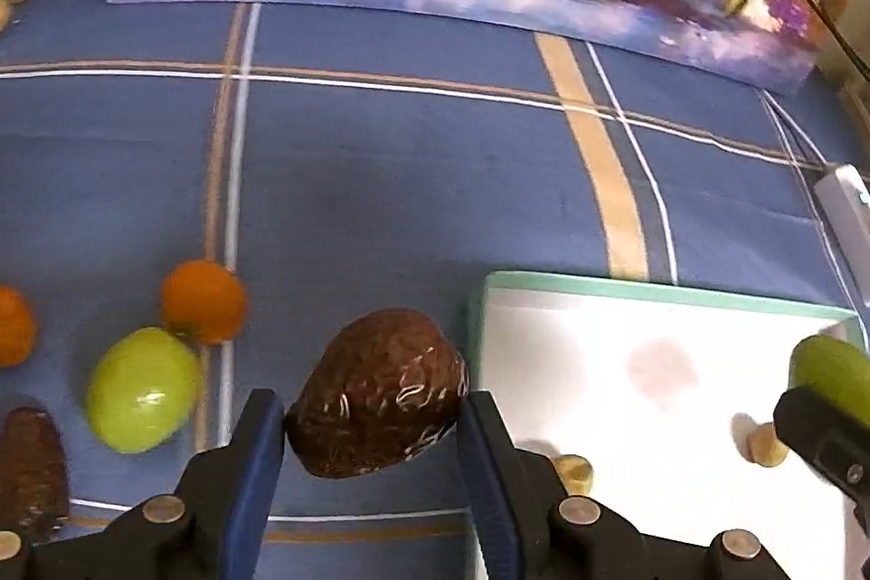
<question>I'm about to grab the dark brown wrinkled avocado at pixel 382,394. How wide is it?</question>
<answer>1.6 in</answer>
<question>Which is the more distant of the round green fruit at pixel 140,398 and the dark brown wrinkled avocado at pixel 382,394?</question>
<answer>The round green fruit</answer>
